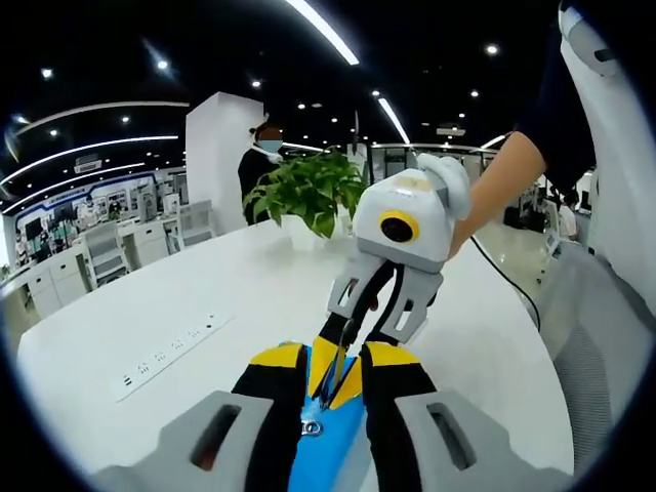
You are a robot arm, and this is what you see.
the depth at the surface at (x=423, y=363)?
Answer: around 9.7 in
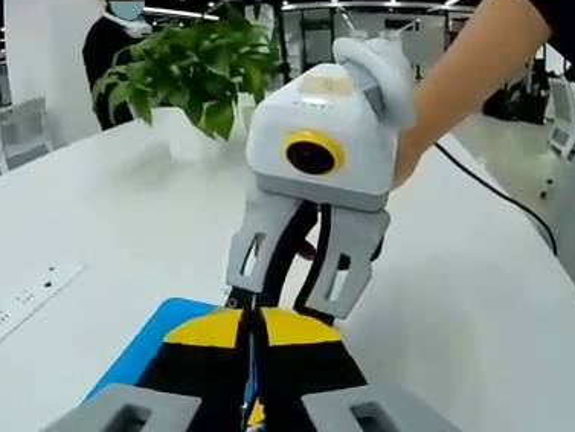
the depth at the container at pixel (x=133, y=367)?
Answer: around 6.9 in
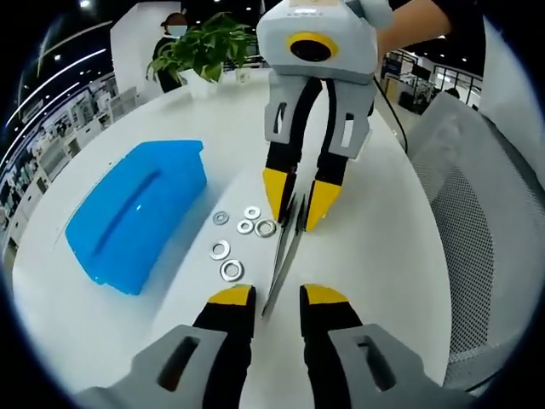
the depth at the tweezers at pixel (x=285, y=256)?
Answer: around 5.5 in
